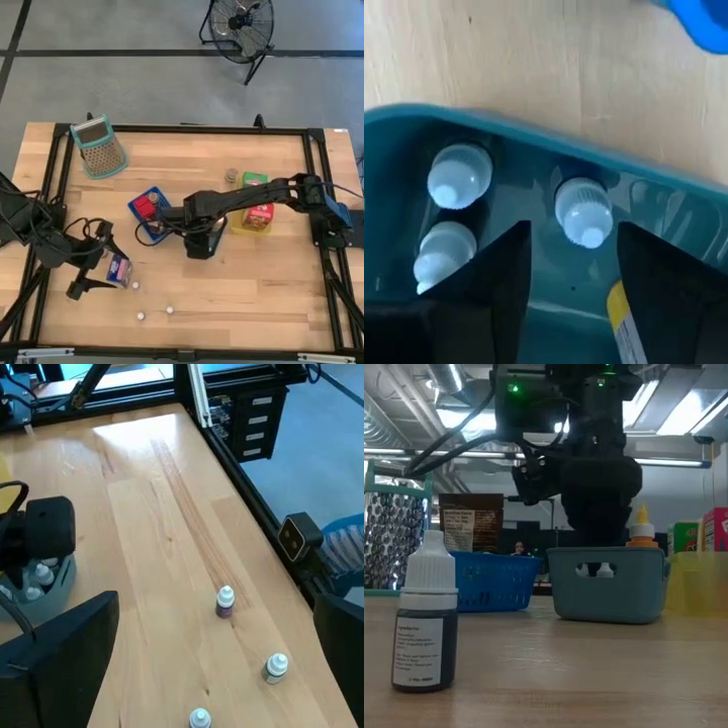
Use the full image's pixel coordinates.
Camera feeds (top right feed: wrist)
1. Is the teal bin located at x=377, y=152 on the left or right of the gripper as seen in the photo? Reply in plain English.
I'm going with left.
